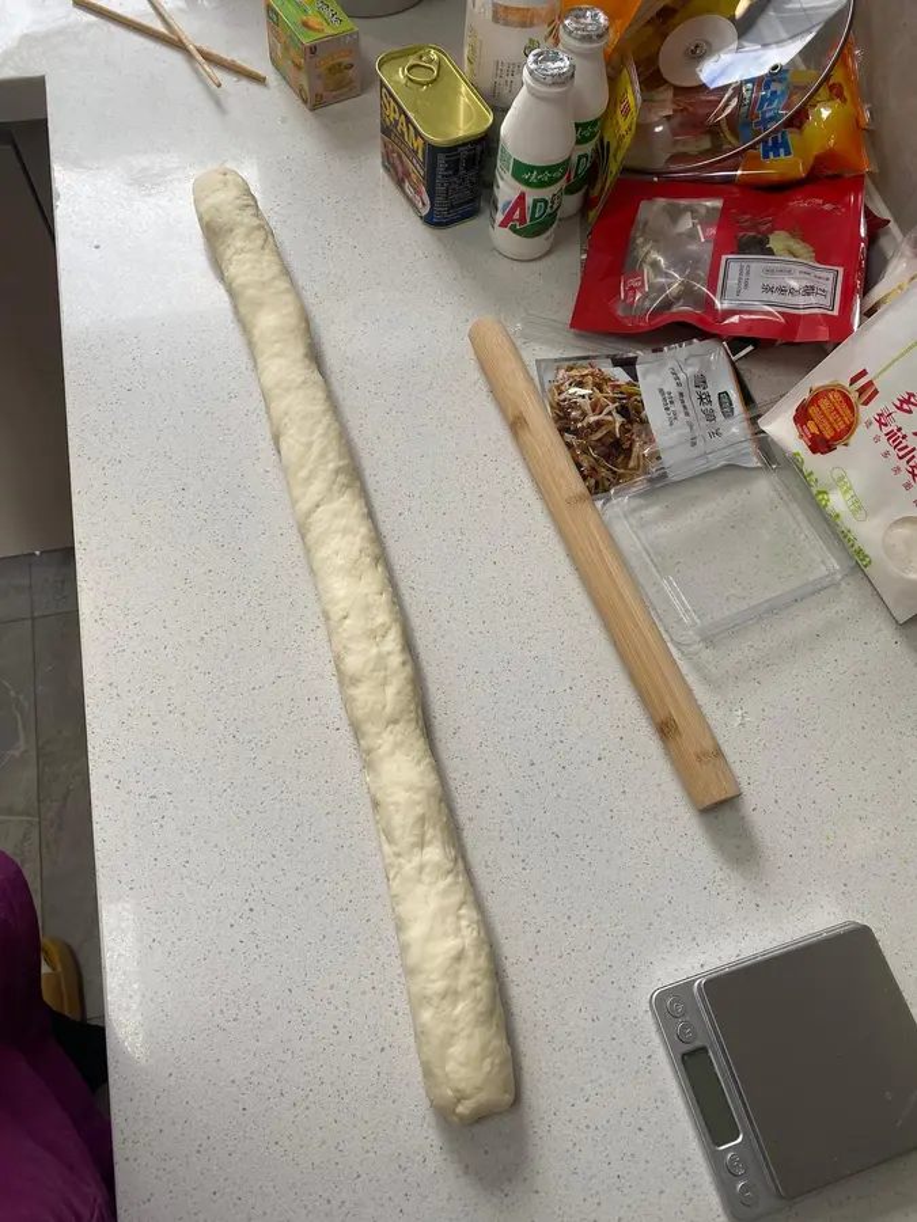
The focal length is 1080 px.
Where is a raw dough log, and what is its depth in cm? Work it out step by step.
Pixel: (371, 671)
Endpoints: (222, 169), (487, 1112)
Apparent size = √((487 − 222)² + (1112 − 169)²) = 980 px
True size ≈ 56.9 cm
Distance from the camera = focal length × true size ÷ apparent size = 1080 × 56.9 ÷ 980 = 62.7 cm
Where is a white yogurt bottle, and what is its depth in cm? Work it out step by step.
Pixel: (534, 158)
Endpoints: (518, 258), (553, 49)
Apparent size = √((553 − 518)² + (258 − 49)²) = 212 px
True size ≈ 13.8 cm
Distance from the camera = focal length × true size ÷ apparent size = 1080 × 13.8 ÷ 212 = 70.3 cm
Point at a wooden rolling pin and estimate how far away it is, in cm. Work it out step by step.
Pixel: (603, 570)
Endpoints: (477, 322), (717, 803)
Apparent size = √((717 − 477)² + (803 − 322)²) = 538 px
True size ≈ 33.3 cm
Distance from the camera = focal length × true size ÷ apparent size = 1080 × 33.3 ÷ 538 = 66.8 cm
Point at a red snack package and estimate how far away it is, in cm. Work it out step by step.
Pixel: (726, 260)
Endpoints: (584, 268), (864, 257)
Apparent size = √((864 − 584)² + (268 − 257)²) = 280 px
True size ≈ 19.4 cm
Distance from the camera = focal length × true size ÷ apparent size = 1080 × 19.4 ÷ 280 = 74.8 cm
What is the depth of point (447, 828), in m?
0.603
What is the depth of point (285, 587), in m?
0.669
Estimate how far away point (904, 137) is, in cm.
73.6
